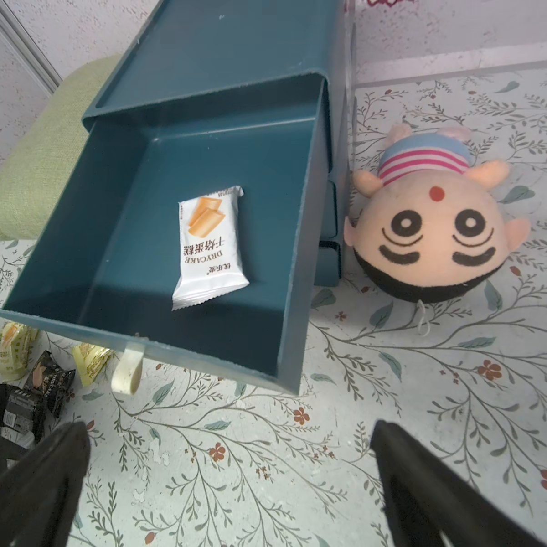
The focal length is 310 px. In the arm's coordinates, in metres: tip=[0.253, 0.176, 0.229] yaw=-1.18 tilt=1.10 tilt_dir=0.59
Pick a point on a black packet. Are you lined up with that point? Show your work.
Black packet: pixel (52, 380)
Spot straight below the gripper: (321, 476)
Offset right in the picture ≈ -0.318 m
Offset up in the picture ≈ 0.096 m
Picture right, in the arm's axes = (cos(yaw), sin(yaw)) = (cos(-1.18), sin(-1.18)) = (0.381, -0.925)
Picture up, in the arm's axes = (-sin(yaw), cos(yaw)) = (0.925, 0.381)
Move = offset right * picture right + offset up * picture up = -0.318 * (0.381, -0.925) + 0.096 * (0.925, 0.381) = (-0.032, 0.331) m
Target = tip + move = (0.253, 0.176) + (-0.032, 0.331) = (0.221, 0.507) m
Length of the move = sqrt((-0.032)^2 + 0.331^2) = 0.333 m
Lined up (within 0.02 m)? 0.333 >= 0.02, so no
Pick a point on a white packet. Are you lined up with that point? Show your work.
White packet: pixel (213, 276)
Spot straight below the gripper: (321, 476)
Offset right in the picture ≈ -0.034 m
Offset up in the picture ≈ 0.097 m
Picture right, in the arm's axes = (cos(yaw), sin(yaw)) = (cos(-1.18), sin(-1.18)) = (0.381, -0.925)
Picture up, in the arm's axes = (-sin(yaw), cos(yaw)) = (0.925, 0.381)
Move = offset right * picture right + offset up * picture up = -0.034 * (0.381, -0.925) + 0.097 * (0.925, 0.381) = (0.077, 0.068) m
Target = tip + move = (0.253, 0.176) + (0.077, 0.068) = (0.330, 0.244) m
Length of the move = sqrt(0.077^2 + 0.068^2) = 0.103 m
Lined up (within 0.02 m)? 0.103 >= 0.02, so no
